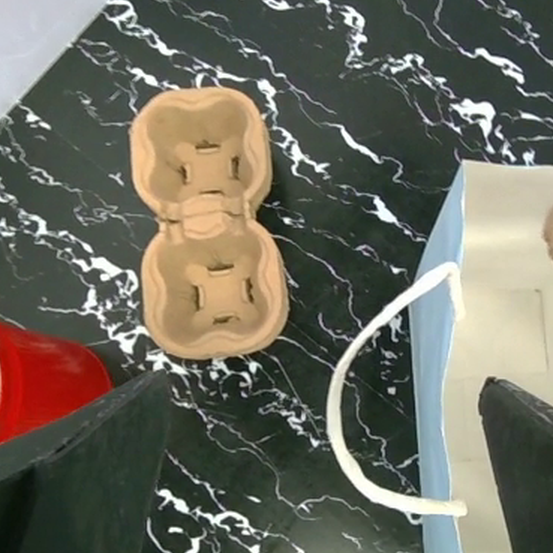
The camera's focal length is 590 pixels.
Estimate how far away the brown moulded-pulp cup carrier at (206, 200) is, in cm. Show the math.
Real size ≈ 21.5 cm
Edges: (196, 88), (220, 355)
Size in pixels = sqrt((220 - 196)^2 + (355 - 88)^2) = 268 px
Depth = focal length * real size / size in pixels = 590 * 21.5 / 268 = 47.3 cm
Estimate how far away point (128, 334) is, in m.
0.508
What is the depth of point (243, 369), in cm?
49.7
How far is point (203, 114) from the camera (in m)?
0.475
